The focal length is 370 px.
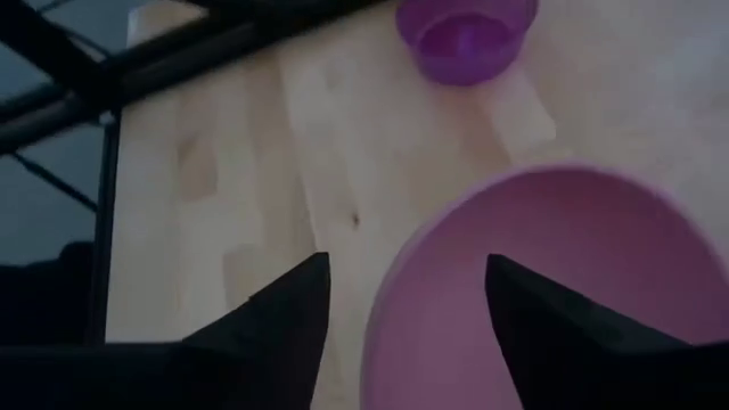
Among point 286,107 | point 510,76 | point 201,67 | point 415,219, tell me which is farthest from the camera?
point 201,67

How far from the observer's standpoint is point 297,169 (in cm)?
34.4

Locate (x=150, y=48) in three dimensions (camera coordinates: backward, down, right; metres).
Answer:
(-0.446, -0.193, -0.265)

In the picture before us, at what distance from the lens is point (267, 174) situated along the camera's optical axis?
1.146 feet

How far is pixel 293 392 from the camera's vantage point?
7.3cm

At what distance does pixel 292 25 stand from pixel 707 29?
0.384m

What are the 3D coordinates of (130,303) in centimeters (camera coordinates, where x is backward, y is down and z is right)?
(-33.0, 8.8, -21.4)

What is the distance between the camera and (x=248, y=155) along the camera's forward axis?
365 millimetres

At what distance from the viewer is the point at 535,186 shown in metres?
0.187

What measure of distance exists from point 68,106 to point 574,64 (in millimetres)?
554

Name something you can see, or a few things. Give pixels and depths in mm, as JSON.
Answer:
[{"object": "purple bowl", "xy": [465, 34], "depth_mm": 357}]

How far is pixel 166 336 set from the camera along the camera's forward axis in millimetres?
308

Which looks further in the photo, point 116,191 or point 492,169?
point 116,191

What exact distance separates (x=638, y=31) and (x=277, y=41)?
355 mm

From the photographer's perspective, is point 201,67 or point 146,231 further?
point 201,67

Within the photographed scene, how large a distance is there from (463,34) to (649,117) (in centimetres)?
17.7

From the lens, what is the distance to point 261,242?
32.2 cm

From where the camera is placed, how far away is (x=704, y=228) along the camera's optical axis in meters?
0.243
